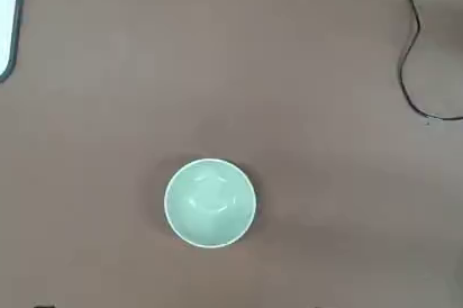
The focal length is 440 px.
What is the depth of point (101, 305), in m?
0.653
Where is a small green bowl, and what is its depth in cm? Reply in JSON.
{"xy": [210, 198], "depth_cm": 62.3}
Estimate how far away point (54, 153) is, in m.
0.623
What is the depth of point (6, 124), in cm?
61.7
